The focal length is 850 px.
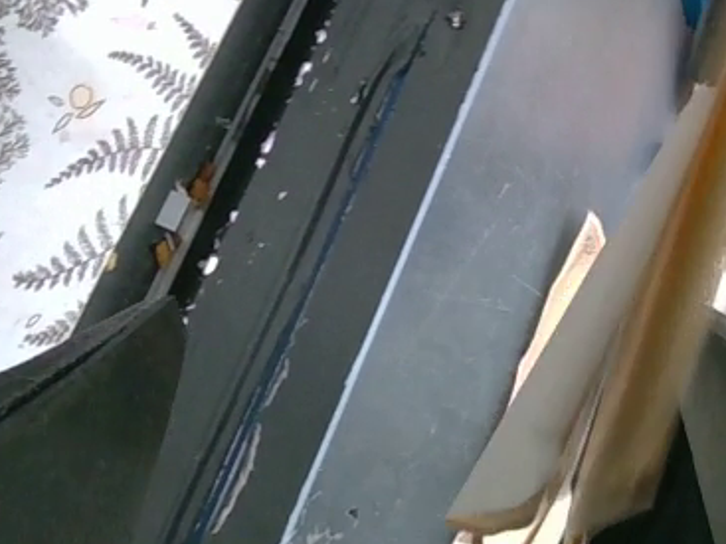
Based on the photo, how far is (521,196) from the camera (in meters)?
0.530

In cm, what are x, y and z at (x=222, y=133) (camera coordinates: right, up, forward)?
(-5.0, 5.1, 31.1)

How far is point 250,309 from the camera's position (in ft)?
1.126

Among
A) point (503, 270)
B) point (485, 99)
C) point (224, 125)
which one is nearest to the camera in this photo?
point (224, 125)

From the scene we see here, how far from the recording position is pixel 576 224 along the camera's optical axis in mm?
633

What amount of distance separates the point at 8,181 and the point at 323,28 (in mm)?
143

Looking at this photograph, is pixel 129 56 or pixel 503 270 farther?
pixel 503 270

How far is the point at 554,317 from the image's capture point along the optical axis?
63.2 centimetres

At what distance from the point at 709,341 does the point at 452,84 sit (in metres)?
0.311

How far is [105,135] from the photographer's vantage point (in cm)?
26.7

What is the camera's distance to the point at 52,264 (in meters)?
0.264

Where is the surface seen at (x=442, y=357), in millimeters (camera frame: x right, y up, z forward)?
(47, -48, 493)

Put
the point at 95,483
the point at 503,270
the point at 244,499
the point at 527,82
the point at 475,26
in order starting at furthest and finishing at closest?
the point at 503,270 → the point at 527,82 → the point at 475,26 → the point at 244,499 → the point at 95,483

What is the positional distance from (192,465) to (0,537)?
250 mm

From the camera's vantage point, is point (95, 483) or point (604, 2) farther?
point (604, 2)

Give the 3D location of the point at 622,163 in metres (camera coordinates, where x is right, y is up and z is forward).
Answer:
(0.217, 0.091, 0.691)

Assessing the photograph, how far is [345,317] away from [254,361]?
0.060 meters

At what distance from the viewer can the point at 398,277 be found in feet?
1.410

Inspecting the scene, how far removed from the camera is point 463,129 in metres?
0.448

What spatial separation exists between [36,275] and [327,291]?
14.7 centimetres

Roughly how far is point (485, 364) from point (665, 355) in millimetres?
422

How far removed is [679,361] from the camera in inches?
5.26

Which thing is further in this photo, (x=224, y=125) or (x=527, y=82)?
(x=527, y=82)
